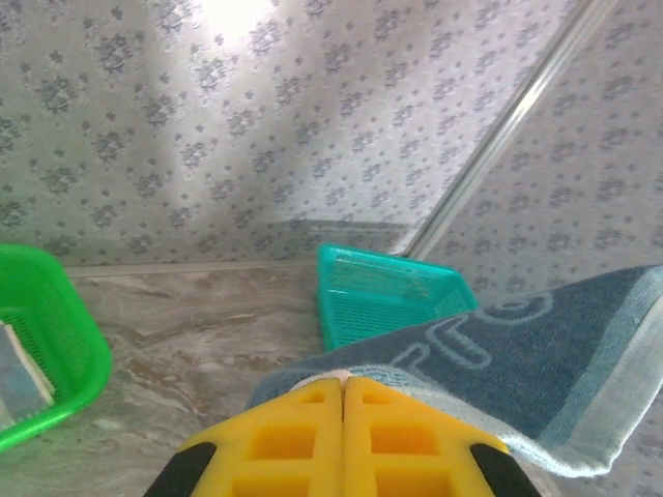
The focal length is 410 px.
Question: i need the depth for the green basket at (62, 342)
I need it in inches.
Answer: About 20.6 in.

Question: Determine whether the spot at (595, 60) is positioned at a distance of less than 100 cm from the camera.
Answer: Yes.

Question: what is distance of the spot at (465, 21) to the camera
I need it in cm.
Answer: About 64.8 cm.

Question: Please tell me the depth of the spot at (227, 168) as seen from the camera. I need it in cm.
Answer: About 66.7 cm.

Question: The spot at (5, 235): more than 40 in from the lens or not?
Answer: No.

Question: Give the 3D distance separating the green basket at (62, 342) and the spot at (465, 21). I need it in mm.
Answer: About 756 mm.

